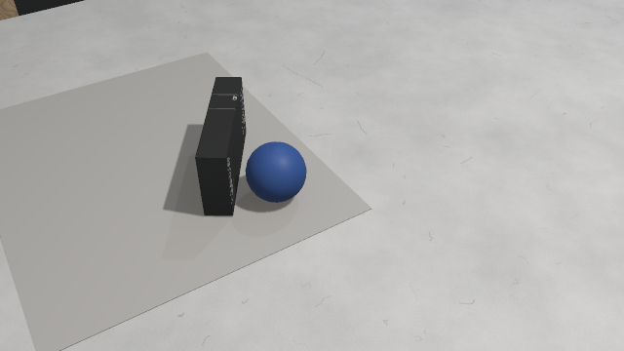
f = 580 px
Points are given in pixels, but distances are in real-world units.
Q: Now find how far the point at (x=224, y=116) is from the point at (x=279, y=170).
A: 0.053 metres
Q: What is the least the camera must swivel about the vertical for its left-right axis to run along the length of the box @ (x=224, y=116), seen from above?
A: 90 deg
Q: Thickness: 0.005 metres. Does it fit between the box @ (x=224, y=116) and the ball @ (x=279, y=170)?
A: Yep
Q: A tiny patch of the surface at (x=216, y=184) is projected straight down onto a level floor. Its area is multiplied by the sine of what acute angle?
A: 0 deg
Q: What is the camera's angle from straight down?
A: 51 deg
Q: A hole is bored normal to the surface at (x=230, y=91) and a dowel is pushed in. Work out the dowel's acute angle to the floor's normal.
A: 0 deg
